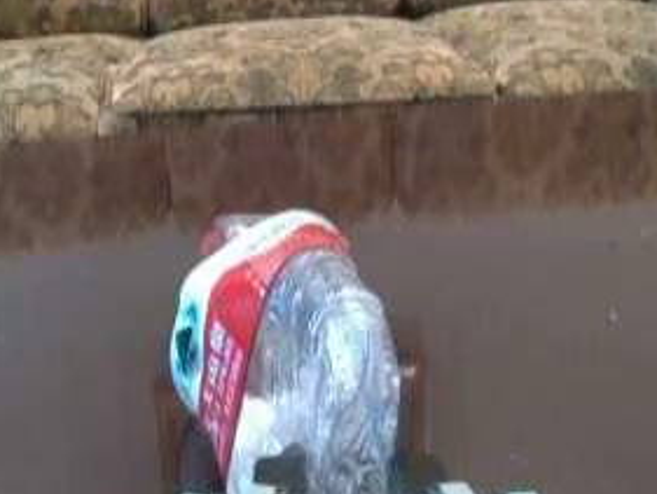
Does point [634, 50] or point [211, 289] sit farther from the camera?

point [634, 50]

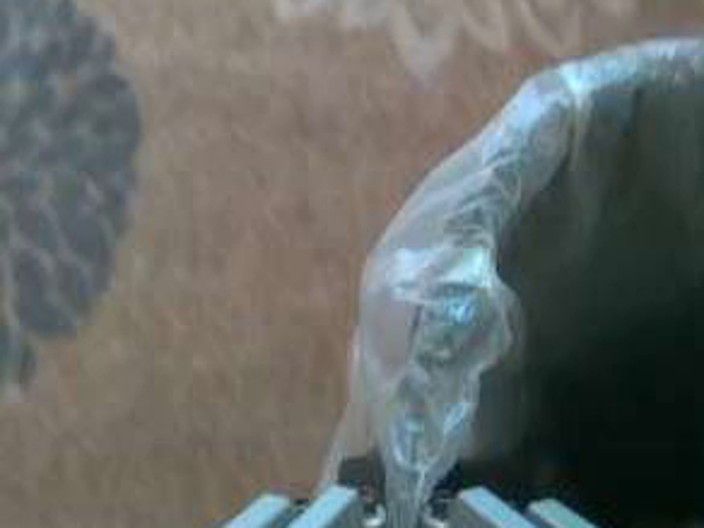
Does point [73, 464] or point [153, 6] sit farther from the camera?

point [153, 6]

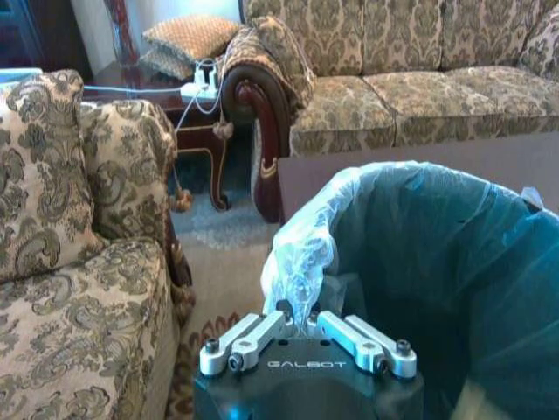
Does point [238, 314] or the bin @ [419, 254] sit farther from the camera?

point [238, 314]

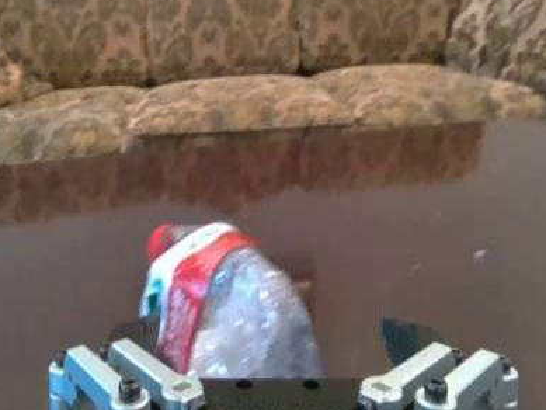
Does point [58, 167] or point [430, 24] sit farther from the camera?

point [430, 24]

